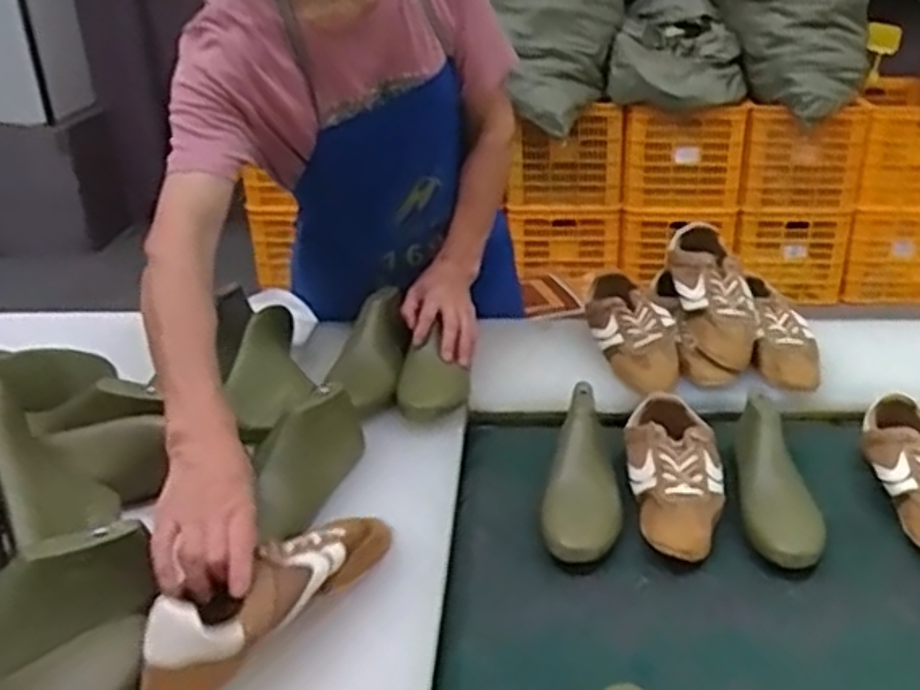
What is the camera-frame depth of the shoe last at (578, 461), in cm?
104.7
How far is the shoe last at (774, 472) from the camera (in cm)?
105.7
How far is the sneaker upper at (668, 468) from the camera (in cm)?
106.5
